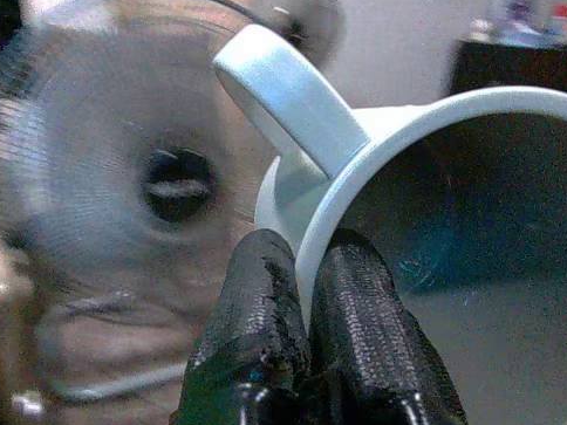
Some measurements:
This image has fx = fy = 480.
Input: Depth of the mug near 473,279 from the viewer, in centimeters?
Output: The depth is 13.8 centimeters.
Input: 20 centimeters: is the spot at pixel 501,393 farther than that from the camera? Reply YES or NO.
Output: NO.
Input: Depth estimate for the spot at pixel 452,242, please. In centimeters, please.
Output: 14.6 centimeters.
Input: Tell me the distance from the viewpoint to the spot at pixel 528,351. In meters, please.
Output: I'd say 0.114 meters.
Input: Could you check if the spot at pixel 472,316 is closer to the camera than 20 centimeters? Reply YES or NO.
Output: YES.
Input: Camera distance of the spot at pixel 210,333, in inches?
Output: The camera is 2.5 inches from the spot at pixel 210,333.
